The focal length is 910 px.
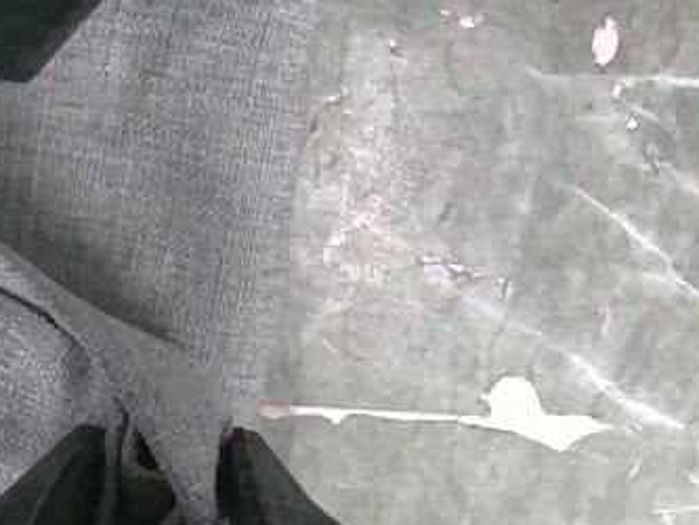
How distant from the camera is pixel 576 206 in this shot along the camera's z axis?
0.659ft

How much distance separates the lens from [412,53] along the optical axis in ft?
0.584

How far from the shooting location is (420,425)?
209 mm

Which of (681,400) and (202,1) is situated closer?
(202,1)

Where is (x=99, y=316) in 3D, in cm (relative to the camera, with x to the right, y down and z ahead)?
(-4.1, 0.9, 14.5)

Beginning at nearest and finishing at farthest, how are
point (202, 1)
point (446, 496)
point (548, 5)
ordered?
point (202, 1), point (548, 5), point (446, 496)

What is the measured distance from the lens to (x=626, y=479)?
23.3 centimetres

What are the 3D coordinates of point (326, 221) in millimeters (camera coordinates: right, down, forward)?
(-5, -8, 184)

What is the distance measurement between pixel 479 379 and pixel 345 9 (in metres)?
0.087

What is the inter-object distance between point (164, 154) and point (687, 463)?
15.6 centimetres

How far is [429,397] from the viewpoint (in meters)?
0.207

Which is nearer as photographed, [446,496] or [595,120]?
[595,120]

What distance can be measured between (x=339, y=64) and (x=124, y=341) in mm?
67

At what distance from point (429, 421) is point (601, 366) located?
1.65 inches

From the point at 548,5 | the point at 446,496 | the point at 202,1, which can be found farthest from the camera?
the point at 446,496

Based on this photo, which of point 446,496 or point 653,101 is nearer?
point 653,101

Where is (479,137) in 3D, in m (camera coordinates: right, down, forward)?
(0.025, -0.024, 0.188)

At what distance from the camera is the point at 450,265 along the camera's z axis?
19.6cm

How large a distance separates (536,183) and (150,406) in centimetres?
9.8

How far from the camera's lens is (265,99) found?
0.163 metres

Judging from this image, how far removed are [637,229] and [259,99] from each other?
9.2 centimetres

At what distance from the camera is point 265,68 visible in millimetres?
162

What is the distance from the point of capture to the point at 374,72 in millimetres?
177
